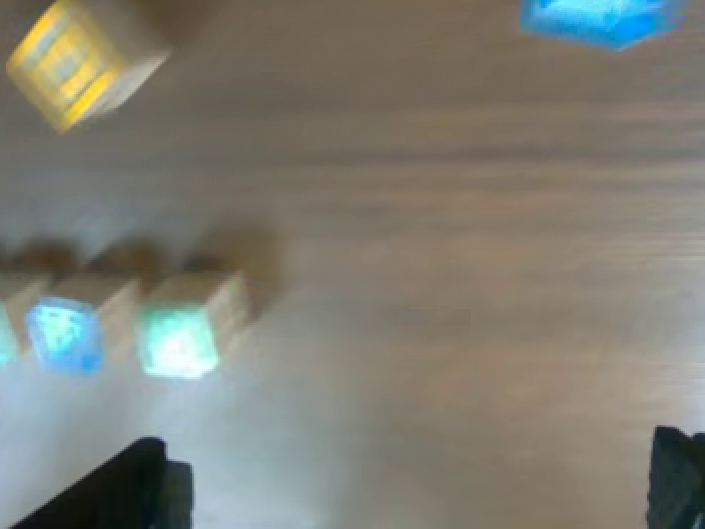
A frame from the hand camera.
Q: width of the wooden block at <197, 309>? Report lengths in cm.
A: 4.5 cm.
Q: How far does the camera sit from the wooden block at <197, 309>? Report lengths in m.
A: 0.261 m.
